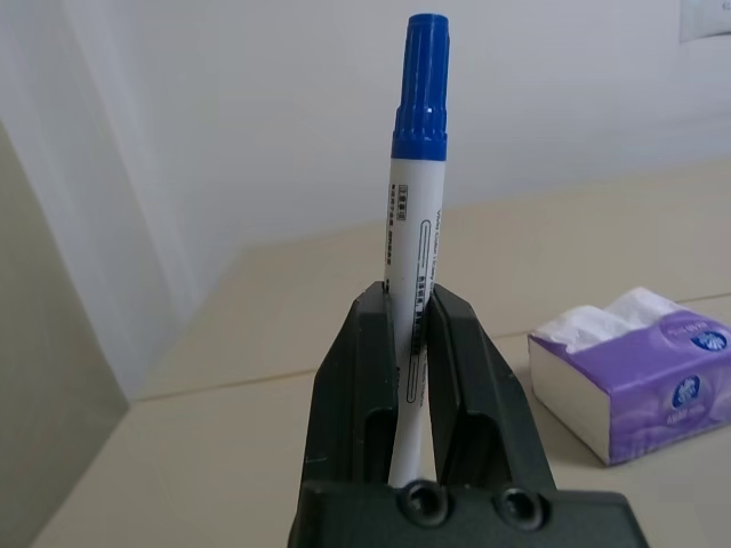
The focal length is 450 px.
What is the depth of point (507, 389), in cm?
8.6
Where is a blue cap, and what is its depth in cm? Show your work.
Pixel: (419, 131)
Opposite edges: (403, 86), (446, 87)
Span in pixels = √((446 - 403)² + (87 - 86)²) = 43 px
Physical span ≈ 1.0 cm
Distance = focal length · physical span / span in pixels = 450 · 1.0 / 43 = 10.5 cm
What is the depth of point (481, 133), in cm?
89.3
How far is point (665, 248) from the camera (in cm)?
55.1
